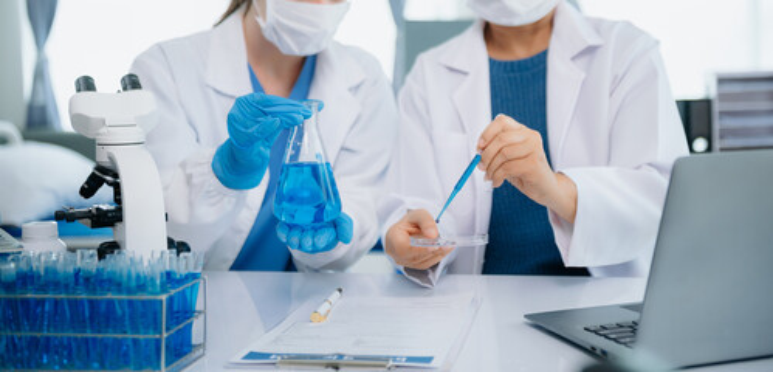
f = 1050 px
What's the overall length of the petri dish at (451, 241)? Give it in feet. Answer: I'd say 0.3 feet.
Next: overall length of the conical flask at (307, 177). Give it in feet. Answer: It comes to about 0.5 feet.
